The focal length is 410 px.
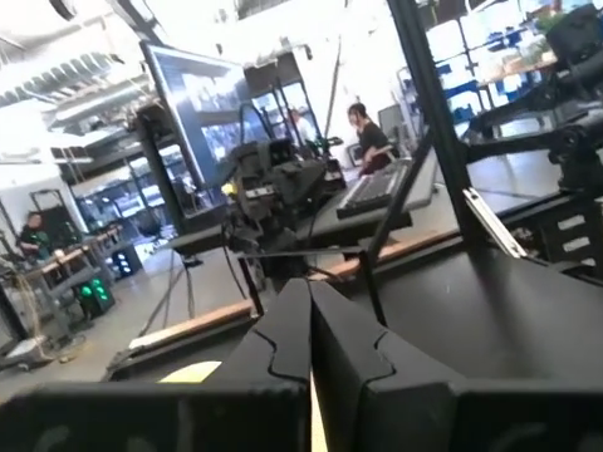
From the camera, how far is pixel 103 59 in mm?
4436

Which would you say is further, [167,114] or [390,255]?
[167,114]

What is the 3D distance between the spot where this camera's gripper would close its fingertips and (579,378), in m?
0.402

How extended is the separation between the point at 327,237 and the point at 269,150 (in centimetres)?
51.0

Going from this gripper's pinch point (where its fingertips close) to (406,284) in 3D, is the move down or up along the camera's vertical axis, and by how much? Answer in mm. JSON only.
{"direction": "down", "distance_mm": 81}

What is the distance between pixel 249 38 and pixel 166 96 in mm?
4118

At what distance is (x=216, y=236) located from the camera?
1.205 m

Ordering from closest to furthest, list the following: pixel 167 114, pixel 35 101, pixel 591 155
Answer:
1. pixel 591 155
2. pixel 167 114
3. pixel 35 101

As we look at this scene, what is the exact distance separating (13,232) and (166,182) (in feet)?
13.871

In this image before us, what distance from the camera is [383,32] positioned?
4391mm

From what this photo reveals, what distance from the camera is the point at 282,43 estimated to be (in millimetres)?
4830

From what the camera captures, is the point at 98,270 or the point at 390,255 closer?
the point at 390,255

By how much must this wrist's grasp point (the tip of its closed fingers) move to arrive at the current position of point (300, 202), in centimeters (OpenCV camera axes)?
(-0.4, -5.4, 48.6)

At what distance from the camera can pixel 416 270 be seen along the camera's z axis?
766mm

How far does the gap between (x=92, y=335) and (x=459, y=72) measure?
4.620 m

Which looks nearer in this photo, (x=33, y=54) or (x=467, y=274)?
(x=467, y=274)

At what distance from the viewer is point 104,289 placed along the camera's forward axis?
4640 millimetres

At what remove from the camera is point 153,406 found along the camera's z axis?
0.111 feet

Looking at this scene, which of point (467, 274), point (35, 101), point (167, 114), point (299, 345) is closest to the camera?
point (299, 345)

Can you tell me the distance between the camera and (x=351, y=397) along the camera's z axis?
0.068 m

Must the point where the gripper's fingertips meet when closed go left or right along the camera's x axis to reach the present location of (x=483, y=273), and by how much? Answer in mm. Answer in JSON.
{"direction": "right", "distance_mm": 284}

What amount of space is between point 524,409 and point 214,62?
5.474 ft

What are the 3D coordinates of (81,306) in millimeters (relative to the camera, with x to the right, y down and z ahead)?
(-2517, 925, 4432)

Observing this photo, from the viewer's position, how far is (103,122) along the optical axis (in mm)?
5003

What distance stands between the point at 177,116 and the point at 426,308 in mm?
873

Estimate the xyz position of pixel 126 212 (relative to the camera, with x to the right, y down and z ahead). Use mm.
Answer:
(-2273, -170, 5105)

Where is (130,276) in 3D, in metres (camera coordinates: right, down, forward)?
(-2.271, 0.673, 5.205)
